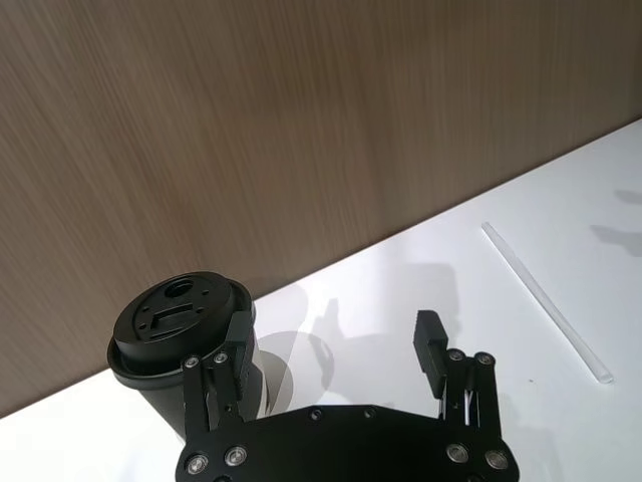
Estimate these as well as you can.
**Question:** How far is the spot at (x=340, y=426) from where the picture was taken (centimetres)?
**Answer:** 11.6 cm.

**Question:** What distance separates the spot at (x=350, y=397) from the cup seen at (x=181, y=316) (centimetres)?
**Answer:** 11.9 cm.

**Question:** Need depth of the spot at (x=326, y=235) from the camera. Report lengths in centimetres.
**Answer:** 42.3 cm.

